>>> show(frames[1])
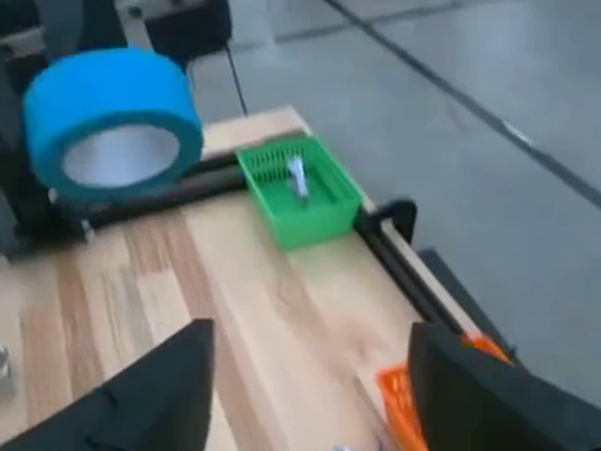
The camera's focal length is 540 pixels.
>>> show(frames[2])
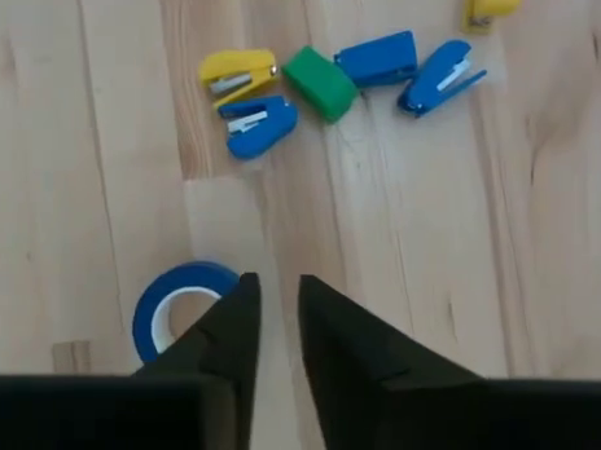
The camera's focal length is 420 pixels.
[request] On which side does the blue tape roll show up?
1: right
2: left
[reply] 2: left
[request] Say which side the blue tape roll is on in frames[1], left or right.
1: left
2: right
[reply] 1: left
